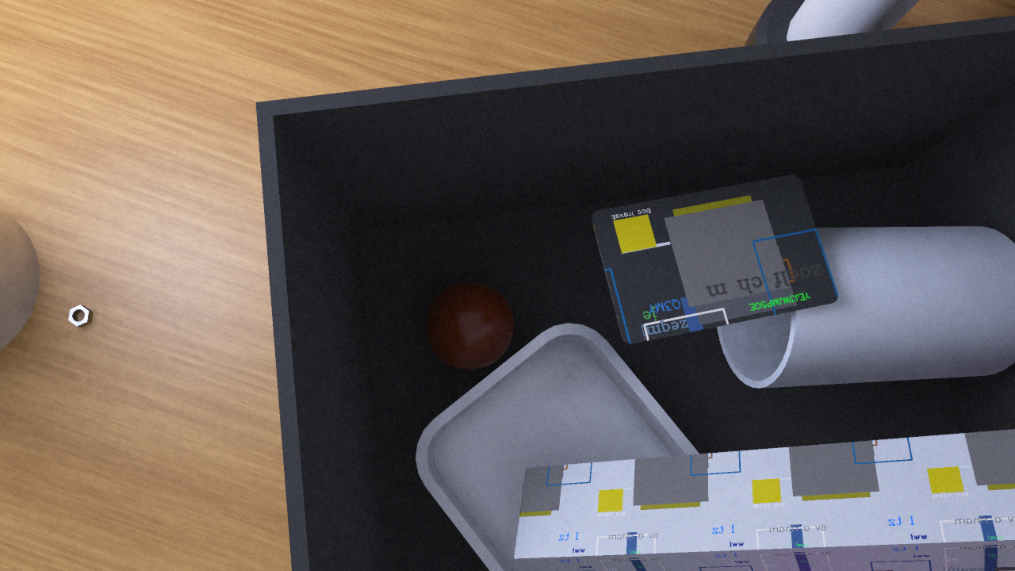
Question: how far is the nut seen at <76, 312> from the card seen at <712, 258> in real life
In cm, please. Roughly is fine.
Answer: around 32 cm

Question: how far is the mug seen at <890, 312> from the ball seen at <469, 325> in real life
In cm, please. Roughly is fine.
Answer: around 18 cm

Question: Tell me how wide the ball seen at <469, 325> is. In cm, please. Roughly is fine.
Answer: around 4 cm

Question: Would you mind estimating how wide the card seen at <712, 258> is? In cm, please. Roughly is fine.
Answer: around 5 cm

